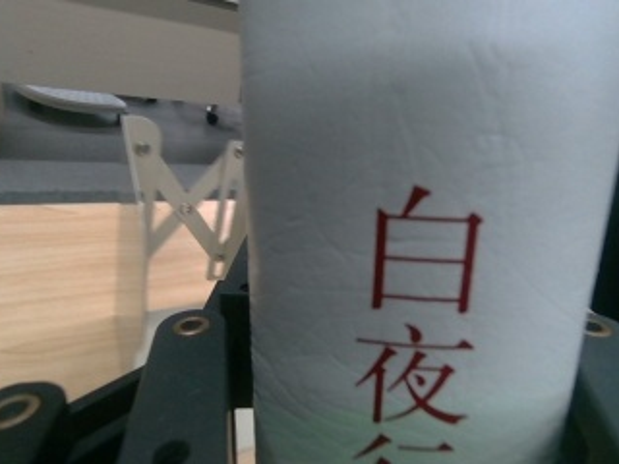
- I'm trying to tell which is farther from the camera, the white book seen at (432,194) or the surface at (0,325).
= surface at (0,325)
- What distance is the surface at (273,275) from the camera at? In inches, please. Just the number.
= 2.4
- Guess how far the surface at (115,155) is from the lens. In inches, please. Just the number.
= 62.1
- How far away from the viewer does the surface at (122,333) sit? In inches, please. Just the number.
= 11.9
- What's the camera's distance to the surface at (14,39)? In inches, please. Just the number.
= 43.8
- What's the range from the camera to the surface at (345,439)? In inches, please. Just the number.
= 2.5
- Along the viewing direction, how far away is the surface at (146,22)? In inches, please. Just the number.
= 49.3
